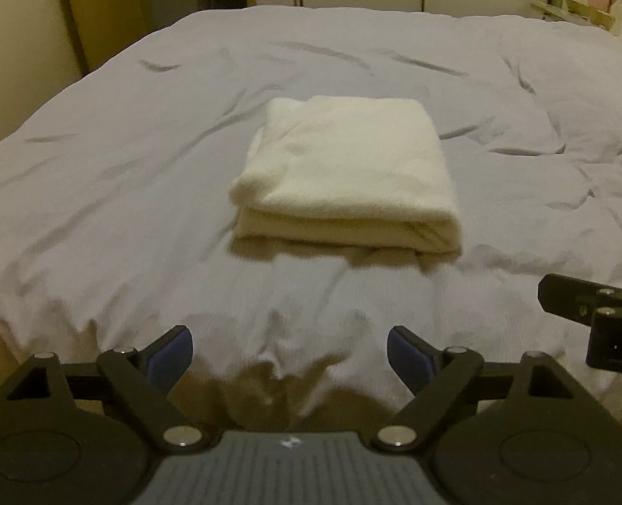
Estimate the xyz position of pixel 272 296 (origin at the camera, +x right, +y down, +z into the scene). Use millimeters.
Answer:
(-32, 37, 305)

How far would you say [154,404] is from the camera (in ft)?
0.229

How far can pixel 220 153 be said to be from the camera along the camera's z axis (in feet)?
1.606

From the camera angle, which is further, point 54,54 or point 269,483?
point 54,54

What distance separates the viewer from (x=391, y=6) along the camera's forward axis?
1857 millimetres

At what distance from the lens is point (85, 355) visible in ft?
0.949

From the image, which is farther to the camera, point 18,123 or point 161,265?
point 18,123

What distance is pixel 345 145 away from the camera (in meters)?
0.388

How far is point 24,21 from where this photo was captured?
1.224 meters

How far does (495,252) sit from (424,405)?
1.027 ft

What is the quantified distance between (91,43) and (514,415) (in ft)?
8.080

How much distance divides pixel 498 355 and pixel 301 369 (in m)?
0.168

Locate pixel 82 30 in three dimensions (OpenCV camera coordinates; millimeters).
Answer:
(-1329, -1314, 1553)

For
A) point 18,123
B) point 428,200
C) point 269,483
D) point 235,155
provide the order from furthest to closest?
1. point 18,123
2. point 235,155
3. point 428,200
4. point 269,483

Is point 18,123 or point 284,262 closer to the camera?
point 284,262

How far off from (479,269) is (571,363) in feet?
0.430

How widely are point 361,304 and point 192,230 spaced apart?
194 mm

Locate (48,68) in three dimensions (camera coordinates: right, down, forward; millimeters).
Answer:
(-1492, -1061, 1507)

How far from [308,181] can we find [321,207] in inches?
1.29

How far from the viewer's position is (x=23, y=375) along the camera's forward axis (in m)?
0.069

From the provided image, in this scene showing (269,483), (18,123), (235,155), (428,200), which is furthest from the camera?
(18,123)

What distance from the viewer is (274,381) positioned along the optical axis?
0.277m

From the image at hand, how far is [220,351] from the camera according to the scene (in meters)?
0.281
